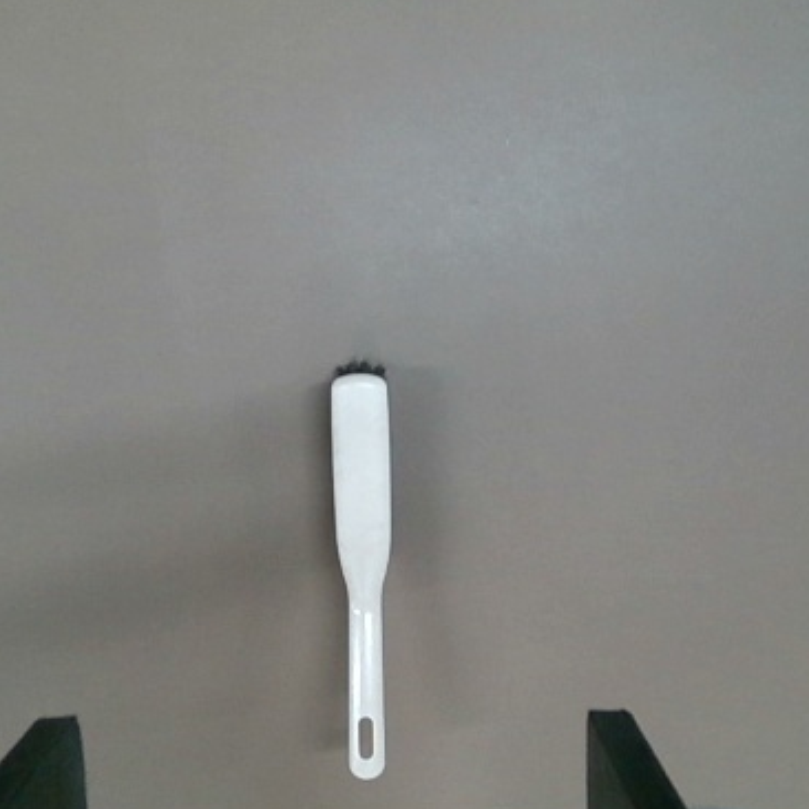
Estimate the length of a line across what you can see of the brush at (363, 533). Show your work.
Real size ≈ 28.6 cm
Endpoints: (358, 372), (372, 778)
Size in the image = √((372 - 358)² + (778 - 372)²) = 406 px
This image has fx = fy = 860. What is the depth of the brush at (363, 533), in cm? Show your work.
Distance from the camera = focal length × real size / size in the image = 860 × 28.6 / 406 = 60.6 cm
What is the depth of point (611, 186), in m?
0.605
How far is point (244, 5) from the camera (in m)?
0.575
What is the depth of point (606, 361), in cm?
62.5
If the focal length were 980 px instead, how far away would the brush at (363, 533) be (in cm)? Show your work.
Distance from the camera = focal length × real size / size in the image = 980 × 28.6 / 406 = 69.0 cm
